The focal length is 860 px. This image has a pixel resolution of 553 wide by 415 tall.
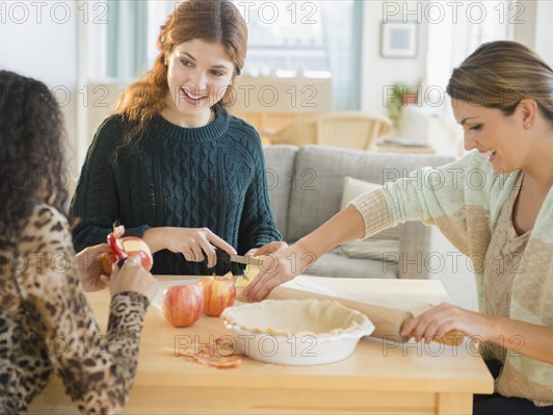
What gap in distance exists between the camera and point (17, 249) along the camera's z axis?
1.26m

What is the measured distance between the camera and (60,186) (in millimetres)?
1325

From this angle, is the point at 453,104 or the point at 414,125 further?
the point at 414,125

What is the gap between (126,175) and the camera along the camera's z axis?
7.16ft

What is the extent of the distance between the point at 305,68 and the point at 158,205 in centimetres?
682

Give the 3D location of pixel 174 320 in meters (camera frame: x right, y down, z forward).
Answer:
(-0.19, 0.21, 1.63)

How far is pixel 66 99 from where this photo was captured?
5.15 meters

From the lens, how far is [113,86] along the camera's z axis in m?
5.91

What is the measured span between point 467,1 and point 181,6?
475cm

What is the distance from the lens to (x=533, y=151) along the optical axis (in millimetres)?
1749

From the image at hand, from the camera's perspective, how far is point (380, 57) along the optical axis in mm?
8813

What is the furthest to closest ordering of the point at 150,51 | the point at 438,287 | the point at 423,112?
the point at 150,51 → the point at 423,112 → the point at 438,287

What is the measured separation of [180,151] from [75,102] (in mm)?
3373

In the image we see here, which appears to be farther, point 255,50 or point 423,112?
point 255,50

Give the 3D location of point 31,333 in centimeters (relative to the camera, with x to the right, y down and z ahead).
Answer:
(-38, 19, 133)

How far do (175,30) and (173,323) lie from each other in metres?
0.86

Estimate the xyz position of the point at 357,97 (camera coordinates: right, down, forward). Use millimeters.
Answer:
(825, -1129, 8852)

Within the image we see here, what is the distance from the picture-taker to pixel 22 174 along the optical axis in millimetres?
1268

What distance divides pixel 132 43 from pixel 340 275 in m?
5.62

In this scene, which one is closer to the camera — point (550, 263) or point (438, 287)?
point (550, 263)

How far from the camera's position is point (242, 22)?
2203mm

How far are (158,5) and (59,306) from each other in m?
7.85

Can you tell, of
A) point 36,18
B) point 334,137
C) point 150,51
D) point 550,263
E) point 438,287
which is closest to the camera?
point 550,263
